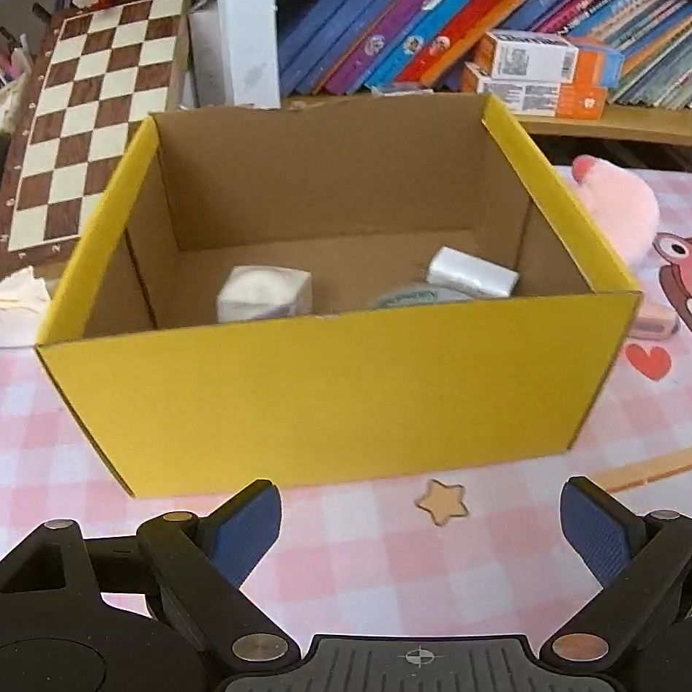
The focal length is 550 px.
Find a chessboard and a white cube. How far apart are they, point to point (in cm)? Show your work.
Chessboard: at (92, 107), depth ~ 34.5 cm
White cube: at (264, 294), depth ~ 31.1 cm
Offset in the image plane ~ 23.5 cm
Depth offset = 34.5 - 31.1 = 3.4 cm
Straight-line distance = sqrt(offset in the image plane**2 + depth offset**2) = sqrt(23.5**2 + 3.4**2) = 23.7 cm
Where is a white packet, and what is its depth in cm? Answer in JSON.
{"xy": [472, 273], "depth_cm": 32.2}
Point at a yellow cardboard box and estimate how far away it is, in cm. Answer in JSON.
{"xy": [341, 385], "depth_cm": 21.4}
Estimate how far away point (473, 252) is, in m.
0.408
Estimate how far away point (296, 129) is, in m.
0.335
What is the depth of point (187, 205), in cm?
35.7
